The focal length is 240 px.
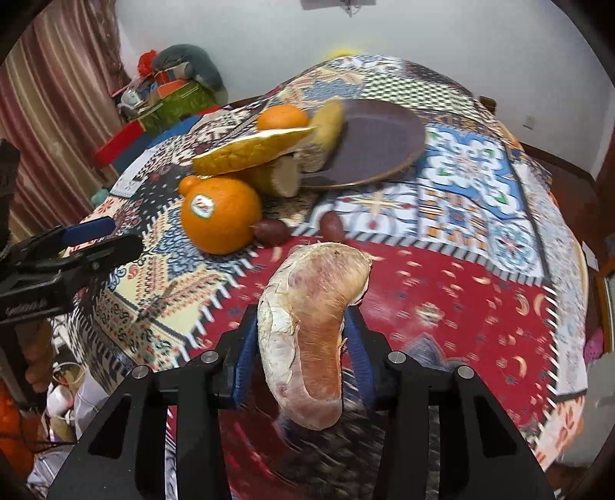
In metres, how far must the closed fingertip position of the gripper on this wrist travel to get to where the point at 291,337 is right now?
0.03

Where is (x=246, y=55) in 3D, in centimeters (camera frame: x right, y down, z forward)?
(-34.9, -129.4, 110.9)

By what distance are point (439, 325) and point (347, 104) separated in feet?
0.94

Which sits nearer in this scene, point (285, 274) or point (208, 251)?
point (285, 274)

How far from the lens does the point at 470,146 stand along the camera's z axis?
0.683 ft

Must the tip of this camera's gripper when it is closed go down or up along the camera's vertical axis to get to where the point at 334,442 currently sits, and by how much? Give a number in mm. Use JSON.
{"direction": "down", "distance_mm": 48}

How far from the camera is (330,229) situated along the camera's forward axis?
154 millimetres

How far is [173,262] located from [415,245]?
18.7 centimetres

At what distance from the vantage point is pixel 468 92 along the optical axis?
383 millimetres

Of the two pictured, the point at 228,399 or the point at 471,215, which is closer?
the point at 228,399

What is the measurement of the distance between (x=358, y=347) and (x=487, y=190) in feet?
0.73

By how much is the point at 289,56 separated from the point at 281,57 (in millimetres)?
51

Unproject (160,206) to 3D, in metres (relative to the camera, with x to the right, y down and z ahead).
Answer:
(-0.163, -0.057, 0.239)

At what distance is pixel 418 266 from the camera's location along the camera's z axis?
0.14 m

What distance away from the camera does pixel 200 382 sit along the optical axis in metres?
0.06

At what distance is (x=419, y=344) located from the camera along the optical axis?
0.11 m

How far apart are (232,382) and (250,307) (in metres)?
0.05

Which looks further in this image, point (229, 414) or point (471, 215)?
point (471, 215)

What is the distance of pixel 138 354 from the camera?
12.4cm

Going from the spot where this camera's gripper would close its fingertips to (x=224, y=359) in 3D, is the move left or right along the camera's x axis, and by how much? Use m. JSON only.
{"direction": "left", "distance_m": 0.028}

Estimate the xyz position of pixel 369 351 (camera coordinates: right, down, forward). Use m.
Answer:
(0.025, 0.035, 0.079)

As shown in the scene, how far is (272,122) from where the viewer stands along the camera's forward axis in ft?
0.77

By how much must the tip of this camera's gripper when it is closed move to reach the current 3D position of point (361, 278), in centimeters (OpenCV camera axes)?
(3.4, -2.4, 0.3)

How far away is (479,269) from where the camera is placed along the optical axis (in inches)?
5.06

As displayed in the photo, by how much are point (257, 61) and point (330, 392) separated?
1.70 m

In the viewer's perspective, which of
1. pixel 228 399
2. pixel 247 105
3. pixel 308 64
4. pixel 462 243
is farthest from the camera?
pixel 308 64

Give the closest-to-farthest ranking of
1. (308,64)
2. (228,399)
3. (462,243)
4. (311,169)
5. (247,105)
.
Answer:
(228,399) < (462,243) < (311,169) < (247,105) < (308,64)
